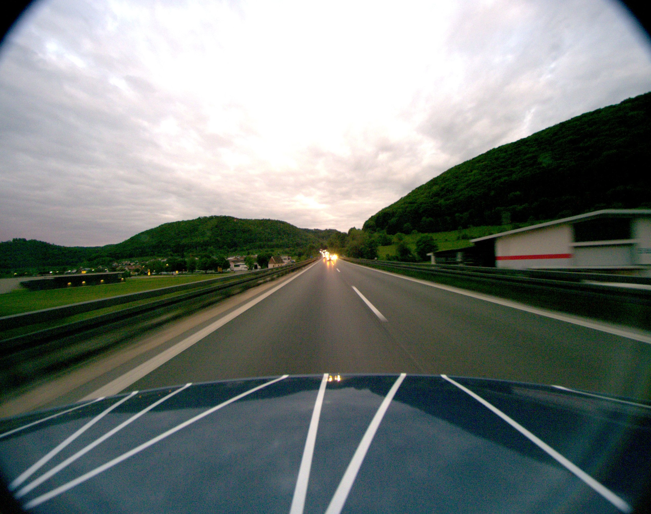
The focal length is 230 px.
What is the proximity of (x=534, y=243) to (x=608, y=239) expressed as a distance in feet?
22.0

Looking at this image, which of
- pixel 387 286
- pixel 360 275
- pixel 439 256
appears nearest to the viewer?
pixel 387 286

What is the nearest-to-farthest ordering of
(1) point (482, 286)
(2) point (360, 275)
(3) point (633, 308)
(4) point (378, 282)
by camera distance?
(3) point (633, 308) < (1) point (482, 286) < (4) point (378, 282) < (2) point (360, 275)

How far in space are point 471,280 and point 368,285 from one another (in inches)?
195

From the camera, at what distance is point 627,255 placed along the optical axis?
27.1m

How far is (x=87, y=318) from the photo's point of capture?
3809mm

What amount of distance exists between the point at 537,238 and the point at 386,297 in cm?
3552

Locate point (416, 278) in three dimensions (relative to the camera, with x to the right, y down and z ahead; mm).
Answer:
(5938, 1233, 15069)

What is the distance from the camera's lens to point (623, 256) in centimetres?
2732

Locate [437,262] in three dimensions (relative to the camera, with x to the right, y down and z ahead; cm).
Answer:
(2641, 78, 5453)

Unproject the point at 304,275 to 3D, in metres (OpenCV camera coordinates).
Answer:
(-2.04, 1.46, 21.18)

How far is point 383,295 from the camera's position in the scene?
9.59 m

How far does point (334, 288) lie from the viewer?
11922mm

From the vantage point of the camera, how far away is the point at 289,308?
25.1 ft

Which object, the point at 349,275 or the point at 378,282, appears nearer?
the point at 378,282

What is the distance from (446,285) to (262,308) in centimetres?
884

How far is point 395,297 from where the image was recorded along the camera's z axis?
29.3ft

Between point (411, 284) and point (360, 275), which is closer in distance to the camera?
point (411, 284)

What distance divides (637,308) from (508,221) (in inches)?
829

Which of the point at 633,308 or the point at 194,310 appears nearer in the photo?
the point at 633,308

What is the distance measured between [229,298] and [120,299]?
4377cm

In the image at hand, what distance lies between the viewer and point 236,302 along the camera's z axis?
359 inches

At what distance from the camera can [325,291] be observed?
1105cm
